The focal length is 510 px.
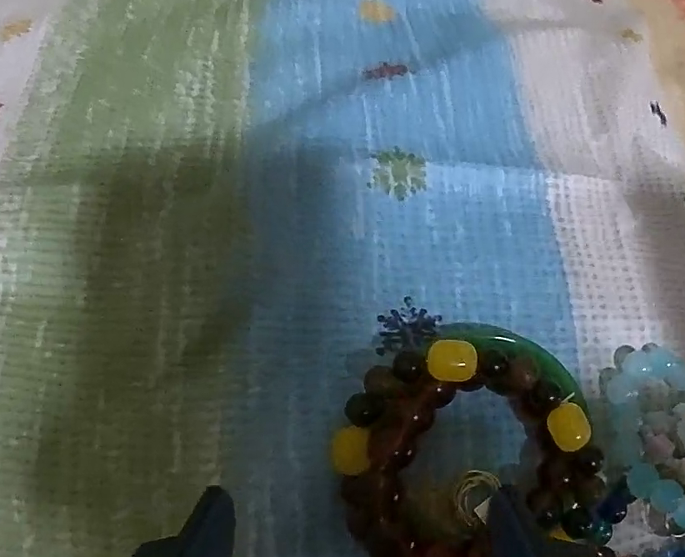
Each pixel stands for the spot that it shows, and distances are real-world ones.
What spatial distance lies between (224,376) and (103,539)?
6.2 cm

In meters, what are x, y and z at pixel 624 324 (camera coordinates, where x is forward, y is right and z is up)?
(0.167, 0.103, -0.013)

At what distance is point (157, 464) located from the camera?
0.135 meters

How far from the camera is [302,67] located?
0.683ft

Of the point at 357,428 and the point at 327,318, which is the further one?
the point at 327,318

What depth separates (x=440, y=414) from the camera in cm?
15.2

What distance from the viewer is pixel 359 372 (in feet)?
0.506

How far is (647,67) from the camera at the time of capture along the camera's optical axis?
237mm

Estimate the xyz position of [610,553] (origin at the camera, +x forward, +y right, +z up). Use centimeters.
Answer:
(13.2, 8.8, -8.6)

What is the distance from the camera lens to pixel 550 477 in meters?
0.134

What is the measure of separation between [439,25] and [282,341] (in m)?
0.177

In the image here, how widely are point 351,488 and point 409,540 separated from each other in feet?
0.073

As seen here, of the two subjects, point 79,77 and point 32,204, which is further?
point 79,77

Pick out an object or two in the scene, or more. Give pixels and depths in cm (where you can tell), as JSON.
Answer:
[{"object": "pale blue bead bracelet", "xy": [678, 453]}, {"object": "striped woven cloth", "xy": [153, 169], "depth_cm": 17.9}, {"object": "green bangle", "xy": [518, 345]}, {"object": "brown bead bracelet", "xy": [396, 480]}]

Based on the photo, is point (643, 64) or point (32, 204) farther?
point (643, 64)

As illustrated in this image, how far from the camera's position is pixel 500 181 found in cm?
18.7

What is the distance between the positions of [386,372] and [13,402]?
0.119 m

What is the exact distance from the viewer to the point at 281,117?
0.194 m
